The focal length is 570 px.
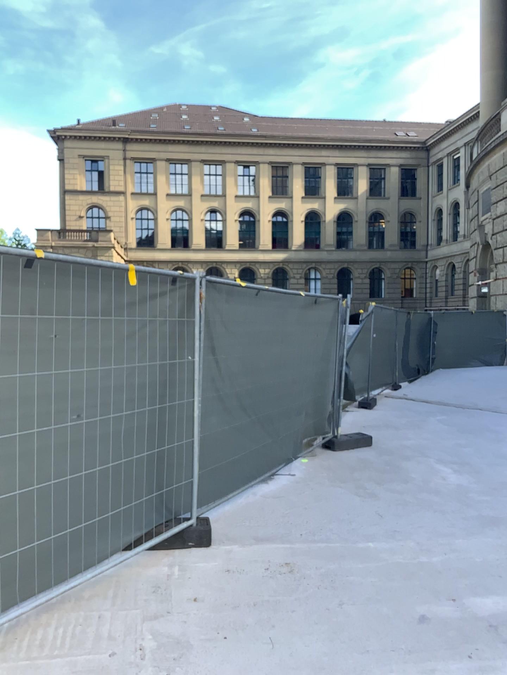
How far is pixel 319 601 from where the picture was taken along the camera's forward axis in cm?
331

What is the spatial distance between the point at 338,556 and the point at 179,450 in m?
1.42

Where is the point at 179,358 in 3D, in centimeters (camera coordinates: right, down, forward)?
(-56, 22, 439)

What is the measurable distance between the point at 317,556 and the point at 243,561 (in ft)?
1.73

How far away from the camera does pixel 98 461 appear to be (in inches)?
148

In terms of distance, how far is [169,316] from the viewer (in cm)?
413

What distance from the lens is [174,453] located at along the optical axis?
174 inches

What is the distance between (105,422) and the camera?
3.79m

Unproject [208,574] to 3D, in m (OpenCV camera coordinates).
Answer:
(-0.28, 1.56, 3.60)

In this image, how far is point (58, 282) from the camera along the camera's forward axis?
3154 mm

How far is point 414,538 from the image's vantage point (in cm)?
430

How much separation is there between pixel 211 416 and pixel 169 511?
0.84 metres

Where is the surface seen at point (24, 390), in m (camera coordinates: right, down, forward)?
(-1.27, 0.33, 3.15)

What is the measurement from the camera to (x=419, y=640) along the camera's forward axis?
2.93m

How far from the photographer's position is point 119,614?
309cm

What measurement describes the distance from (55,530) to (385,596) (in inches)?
79.4

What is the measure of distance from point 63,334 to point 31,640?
1599mm
